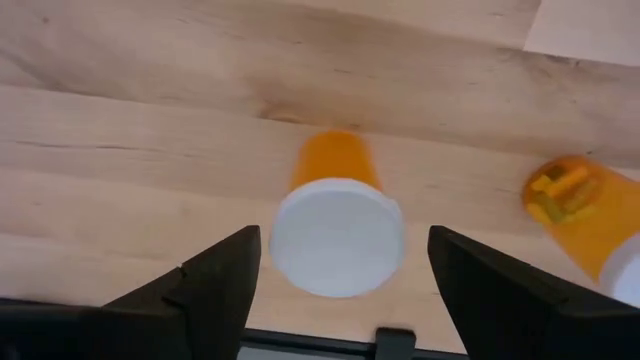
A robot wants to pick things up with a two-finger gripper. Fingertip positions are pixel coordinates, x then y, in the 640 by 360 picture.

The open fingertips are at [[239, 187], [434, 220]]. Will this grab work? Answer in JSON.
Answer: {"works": true}

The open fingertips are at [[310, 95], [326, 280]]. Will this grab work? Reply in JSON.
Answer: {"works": true}

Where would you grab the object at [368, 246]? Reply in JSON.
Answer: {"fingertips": [[254, 201], [422, 200]]}

